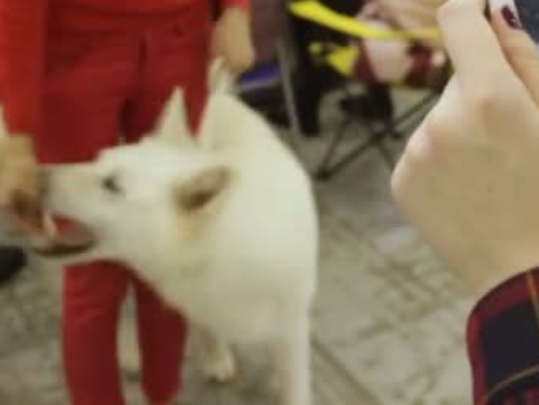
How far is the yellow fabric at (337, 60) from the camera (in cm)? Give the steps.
Edges: (310, 53), (359, 53)
True size across the line of sight ≈ 13.5 cm
Size in pixels = 359 − 310 = 49 px
Focal length ≈ 910 px
Distance = focal length × true size ÷ size in pixels = 910 × 13.5 ÷ 49 = 250.7 cm
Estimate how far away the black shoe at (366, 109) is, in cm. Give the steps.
Edges: (339, 105), (392, 109)
True size across the line of sight ≈ 16.7 cm
Size in pixels = √((392 − 339)² + (109 − 105)²) = 53 px
Distance = focal length × true size ÷ size in pixels = 910 × 16.7 ÷ 53 = 286.7 cm
